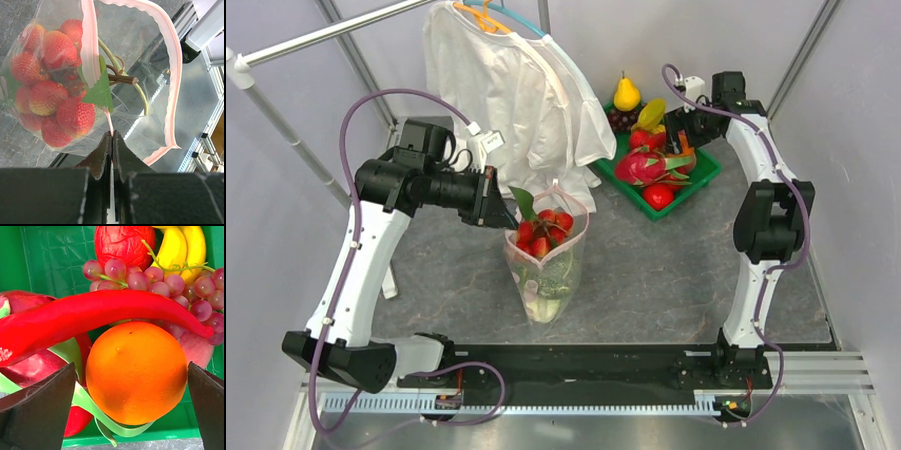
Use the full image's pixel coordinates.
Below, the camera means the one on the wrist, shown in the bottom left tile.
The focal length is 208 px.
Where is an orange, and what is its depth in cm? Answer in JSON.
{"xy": [135, 372], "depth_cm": 12.6}
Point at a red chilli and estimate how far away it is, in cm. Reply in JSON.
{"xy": [87, 314], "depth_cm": 13.1}
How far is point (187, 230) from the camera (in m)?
0.197
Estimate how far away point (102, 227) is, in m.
0.201
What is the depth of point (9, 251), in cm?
24.2
